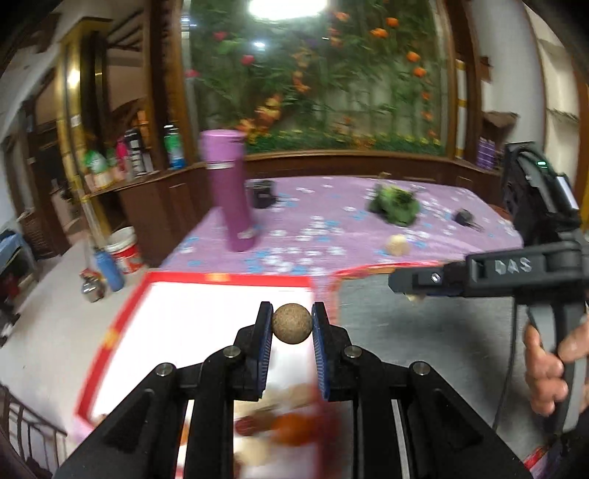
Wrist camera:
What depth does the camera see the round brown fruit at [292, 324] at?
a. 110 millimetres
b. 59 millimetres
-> a.
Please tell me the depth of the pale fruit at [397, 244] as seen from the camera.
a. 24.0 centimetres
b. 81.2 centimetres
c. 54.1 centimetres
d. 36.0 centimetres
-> d.
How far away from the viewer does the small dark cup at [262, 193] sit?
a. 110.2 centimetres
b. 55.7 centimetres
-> b.
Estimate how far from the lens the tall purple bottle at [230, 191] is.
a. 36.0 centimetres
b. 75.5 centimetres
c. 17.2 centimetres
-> a.
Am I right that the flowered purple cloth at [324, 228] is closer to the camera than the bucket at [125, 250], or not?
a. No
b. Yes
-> b.
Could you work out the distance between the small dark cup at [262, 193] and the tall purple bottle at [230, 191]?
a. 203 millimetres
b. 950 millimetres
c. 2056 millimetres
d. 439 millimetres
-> a.
